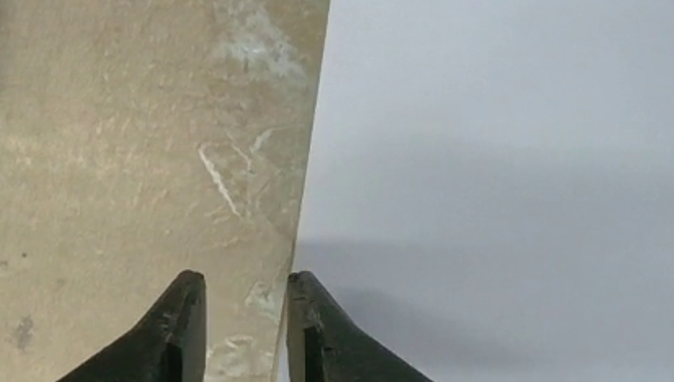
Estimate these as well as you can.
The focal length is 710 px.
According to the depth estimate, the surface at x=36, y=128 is 19.3 centimeters from the camera.
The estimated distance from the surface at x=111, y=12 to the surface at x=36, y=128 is 3.9 centimeters.
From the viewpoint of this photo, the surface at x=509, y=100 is 18.9 centimeters away.
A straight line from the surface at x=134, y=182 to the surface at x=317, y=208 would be 5.1 centimeters long.
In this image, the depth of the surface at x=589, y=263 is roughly 19.2 centimeters.
